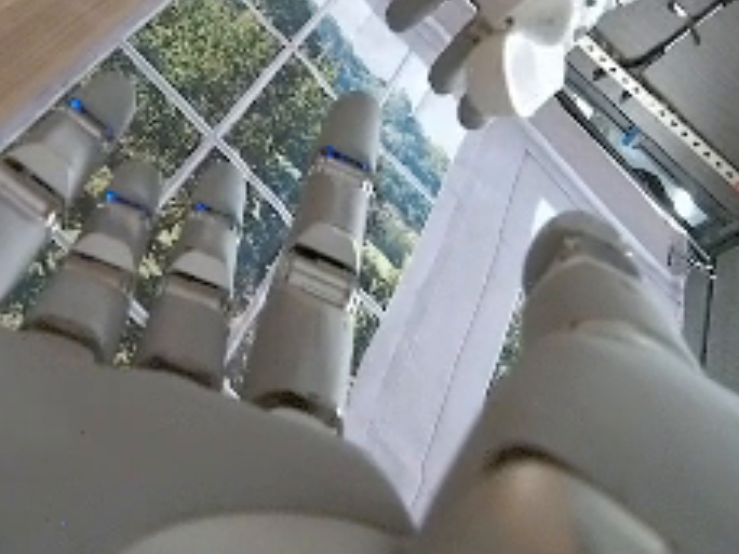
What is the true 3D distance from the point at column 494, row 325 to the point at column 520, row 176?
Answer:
approx. 10.0 inches
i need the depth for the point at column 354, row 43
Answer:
approx. 36.7 inches
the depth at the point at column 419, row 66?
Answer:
approx. 39.6 inches
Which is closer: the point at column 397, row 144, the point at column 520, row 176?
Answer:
the point at column 397, row 144
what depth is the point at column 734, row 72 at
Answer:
approx. 84.0 inches
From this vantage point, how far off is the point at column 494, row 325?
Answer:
approx. 35.6 inches
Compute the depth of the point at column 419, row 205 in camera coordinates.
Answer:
approx. 35.2 inches
